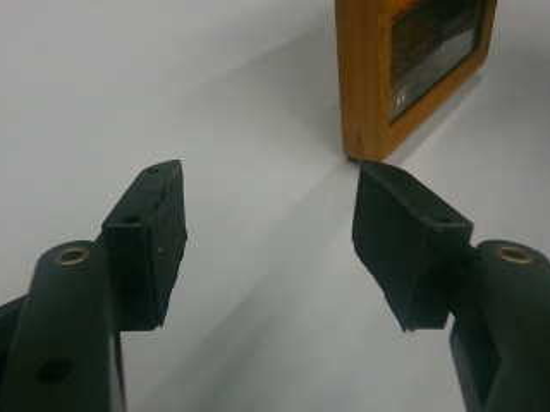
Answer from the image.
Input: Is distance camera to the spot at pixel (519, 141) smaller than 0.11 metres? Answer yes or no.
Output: No.
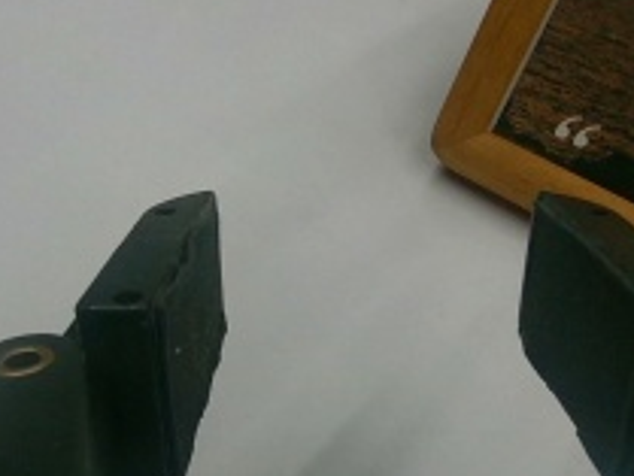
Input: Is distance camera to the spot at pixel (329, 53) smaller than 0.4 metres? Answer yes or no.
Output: Yes.
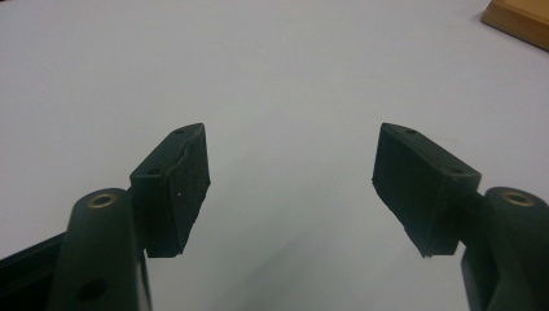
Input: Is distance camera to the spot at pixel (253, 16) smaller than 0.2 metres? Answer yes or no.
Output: No.
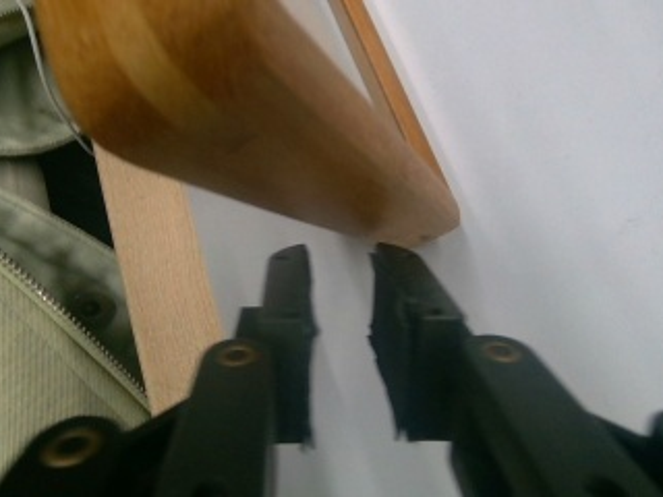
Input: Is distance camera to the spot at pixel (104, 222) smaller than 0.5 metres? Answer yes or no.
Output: Yes.
